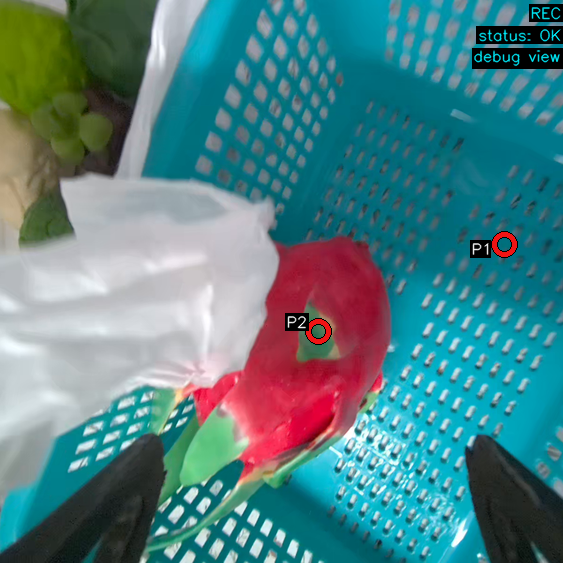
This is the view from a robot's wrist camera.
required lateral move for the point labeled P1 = Right
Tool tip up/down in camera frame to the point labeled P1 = Up
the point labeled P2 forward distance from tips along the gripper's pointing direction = 4 centimetres
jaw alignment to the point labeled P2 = Right by 0 centimetres and up by 1 centimetre
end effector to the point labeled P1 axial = 12 centimetres
